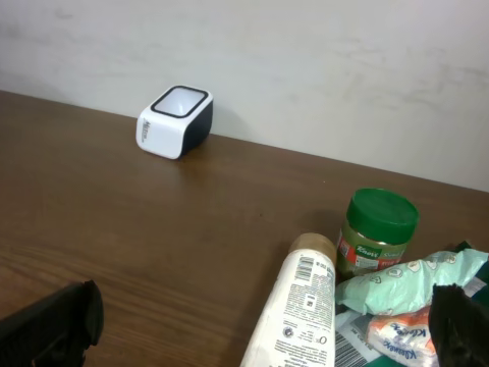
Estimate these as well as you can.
Would the printed barcode have a bigger row number than the scanner in an image array where row 0 is the top?
Options: yes | no
-> yes
Sorting the scanner and the printed barcode by pixel x in descending order, which comes first, the printed barcode or the scanner?
Options: the scanner | the printed barcode
-> the printed barcode
If the scanner is struck on the side facing away from the printed barcode, which way does it get knocked from the camera's view, left or right?
Options: right | left
-> right
Reading the photo as a north-up map, which of the printed barcode or the scanner would you reach first when walking in from its northern edge?
Options: the printed barcode | the scanner
-> the scanner
